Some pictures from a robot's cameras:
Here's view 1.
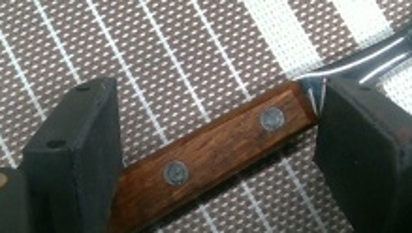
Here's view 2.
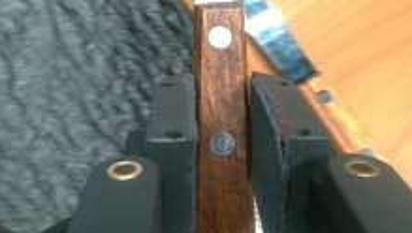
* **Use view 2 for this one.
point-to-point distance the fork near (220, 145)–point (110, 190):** 3.9 cm
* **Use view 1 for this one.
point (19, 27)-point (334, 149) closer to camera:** Point (334, 149)
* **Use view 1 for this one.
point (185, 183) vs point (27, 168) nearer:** Point (27, 168)
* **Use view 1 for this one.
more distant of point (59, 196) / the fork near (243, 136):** The fork near (243, 136)
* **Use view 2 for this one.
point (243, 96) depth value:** 10.8 cm
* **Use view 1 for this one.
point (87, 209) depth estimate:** 8.1 cm
